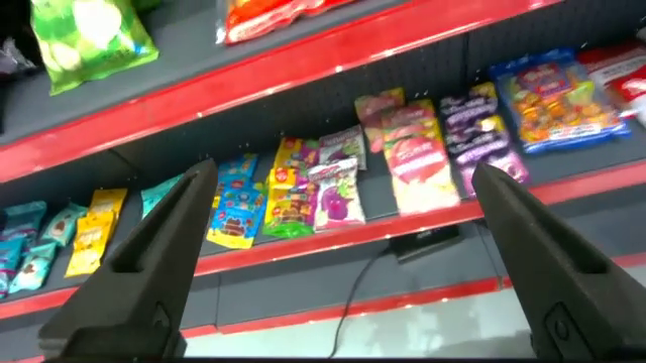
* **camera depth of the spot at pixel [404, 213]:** 0.639 metres
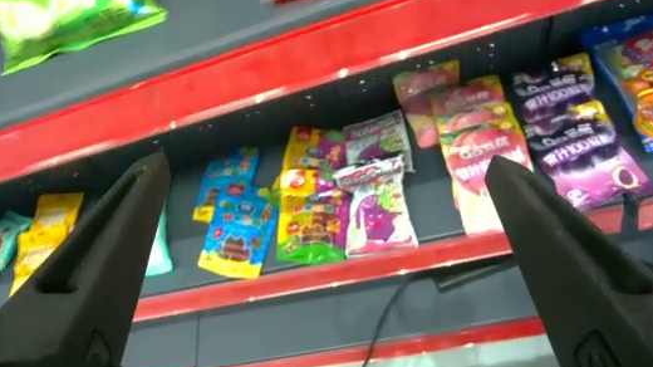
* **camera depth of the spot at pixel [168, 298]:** 0.683 metres
